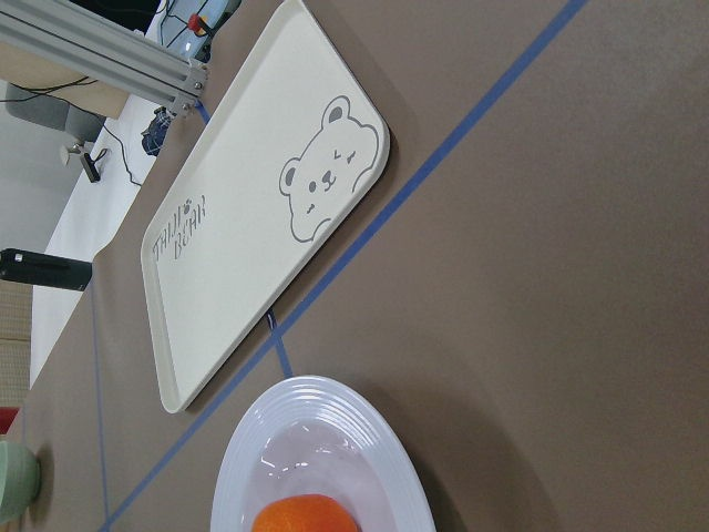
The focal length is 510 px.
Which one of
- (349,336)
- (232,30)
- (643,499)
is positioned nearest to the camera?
(643,499)

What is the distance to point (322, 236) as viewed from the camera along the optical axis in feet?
1.29

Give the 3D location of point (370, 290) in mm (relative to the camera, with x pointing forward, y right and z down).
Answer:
(364, 10, 19)

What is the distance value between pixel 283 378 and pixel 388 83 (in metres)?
0.25

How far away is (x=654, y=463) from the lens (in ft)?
0.72

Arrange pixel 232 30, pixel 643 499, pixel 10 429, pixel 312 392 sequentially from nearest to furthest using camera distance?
1. pixel 643 499
2. pixel 312 392
3. pixel 232 30
4. pixel 10 429

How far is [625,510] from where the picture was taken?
223 millimetres

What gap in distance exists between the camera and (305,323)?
0.41 metres

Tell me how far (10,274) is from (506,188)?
113.2cm

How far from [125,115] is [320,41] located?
37.02 inches

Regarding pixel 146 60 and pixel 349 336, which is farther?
pixel 146 60

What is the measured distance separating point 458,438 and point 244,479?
0.18 m

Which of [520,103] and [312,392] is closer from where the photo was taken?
[520,103]

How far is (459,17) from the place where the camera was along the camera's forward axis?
0.35 metres

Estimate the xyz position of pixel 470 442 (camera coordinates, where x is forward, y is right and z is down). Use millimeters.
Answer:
(285, 64, 99)

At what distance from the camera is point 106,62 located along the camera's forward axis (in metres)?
0.58

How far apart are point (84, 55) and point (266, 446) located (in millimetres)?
474

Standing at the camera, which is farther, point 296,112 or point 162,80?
point 162,80

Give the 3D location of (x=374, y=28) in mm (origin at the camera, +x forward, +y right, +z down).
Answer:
(414, 15, -191)

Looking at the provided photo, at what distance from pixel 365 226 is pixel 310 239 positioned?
0.06 m

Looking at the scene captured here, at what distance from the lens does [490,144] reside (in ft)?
1.02

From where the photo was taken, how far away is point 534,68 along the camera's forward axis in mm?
298

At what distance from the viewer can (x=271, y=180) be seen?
0.48m
